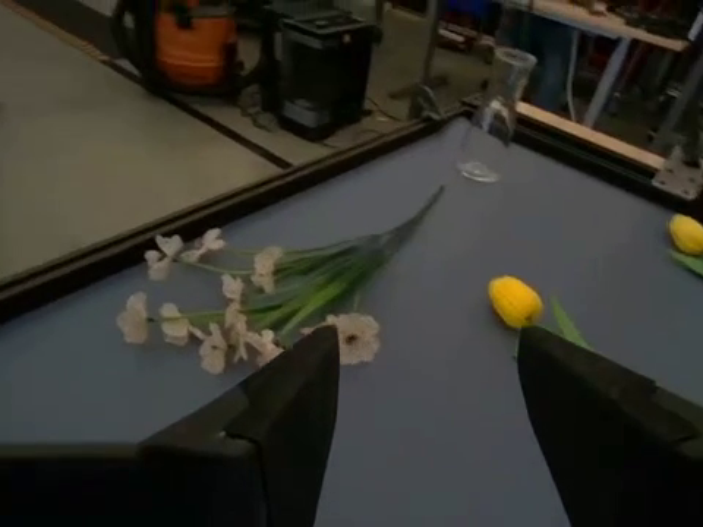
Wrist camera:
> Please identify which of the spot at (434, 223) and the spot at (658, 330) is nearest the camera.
The spot at (658, 330).
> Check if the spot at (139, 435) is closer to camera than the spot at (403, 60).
Yes.
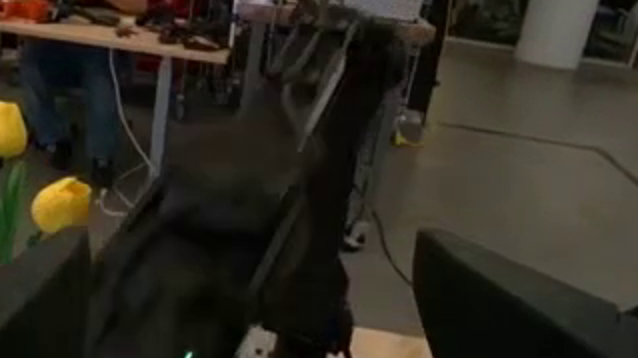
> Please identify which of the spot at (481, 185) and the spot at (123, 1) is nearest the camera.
The spot at (123, 1).
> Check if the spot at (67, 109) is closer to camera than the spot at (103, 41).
No.
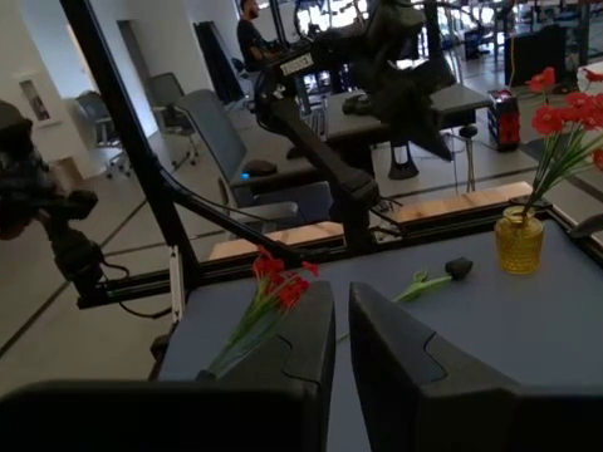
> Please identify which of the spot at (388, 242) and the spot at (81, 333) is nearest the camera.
The spot at (388, 242).
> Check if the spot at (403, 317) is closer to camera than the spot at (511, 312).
Yes.
